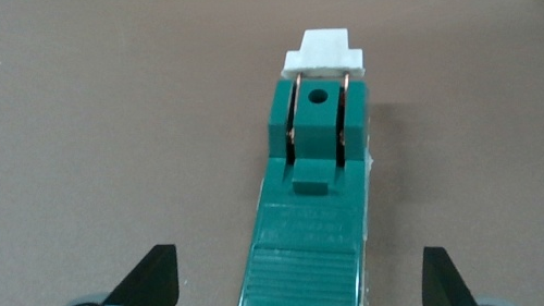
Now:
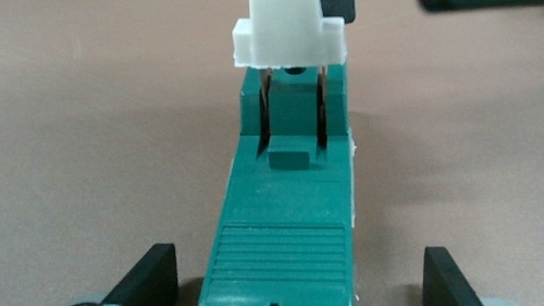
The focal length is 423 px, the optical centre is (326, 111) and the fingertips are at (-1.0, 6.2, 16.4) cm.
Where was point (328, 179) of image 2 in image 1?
[343, 205]
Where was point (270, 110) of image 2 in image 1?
[295, 138]
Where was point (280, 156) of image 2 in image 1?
[302, 185]
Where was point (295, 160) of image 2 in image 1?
[315, 188]
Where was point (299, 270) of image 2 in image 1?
[316, 290]
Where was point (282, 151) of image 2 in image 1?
[304, 182]
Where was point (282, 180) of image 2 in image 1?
[304, 205]
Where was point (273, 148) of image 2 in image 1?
[297, 177]
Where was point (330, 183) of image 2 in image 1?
[345, 209]
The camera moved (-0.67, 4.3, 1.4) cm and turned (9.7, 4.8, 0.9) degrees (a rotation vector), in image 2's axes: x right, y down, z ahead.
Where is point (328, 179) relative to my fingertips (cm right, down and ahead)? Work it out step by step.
Same point in image 1: (343, 205)
Lens distortion: small
Without the rotation = (343, 205) rotated by (-9.7, -4.8, -0.9) degrees = (310, 284)
Shift in y = 284 - 179 = 105 px
Pixels from centre = 284 - 111 = 173 px
Depth = (focal length * move down - pixels from centre * move ahead) / shift = (423 * 4.3 - 173 * 1.4) / 105 = (1818.9 - 242.2) / 105 = 1576.7 / 105 = 15.0 cm
Right of the camera = (x - centre x) * depth / focal length = (328 - 326) * 15.0 / 423 = 0.1 cm
Down from the camera = (y - centre y) * depth / focal length = (179 - 111) * 15.0 / 423 = 2.4 cm
Offset = (right, down, depth) - fingertips = (0.1, 2.4, 15.0) - (-1.0, 6.2, 16.4) = (1.1, -3.8, -1.4) cm
Between the fingers? no
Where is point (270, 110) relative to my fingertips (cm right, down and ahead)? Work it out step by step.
Same point in image 1: (295, 138)
Lens distortion: small
Without the rotation = (295, 138) rotated by (-9.7, -4.8, -0.9) degrees = (259, 213)
Shift in y = 213 - 110 = 103 px
Pixels from centre = 213 - 111 = 102 px
Depth = (focal length * move down - pixels from centre * move ahead) / shift = (423 * 4.3 - 102 * 1.4) / 103 = (1818.9 - 142.8) / 103 = 1676.1 / 103 = 16.3 cm
Right of the camera = (x - centre x) * depth / focal length = (270 - 326) * 16.3 / 423 = -2.2 cm
Down from the camera = (y - centre y) * depth / focal length = (110 - 111) * 16.3 / 423 = 0.0 cm
Offset = (right, down, depth) - fingertips = (-2.2, 0.0, 16.3) - (-1.0, 6.2, 16.4) = (-1.2, -6.2, -0.1) cm
Between the fingers? no
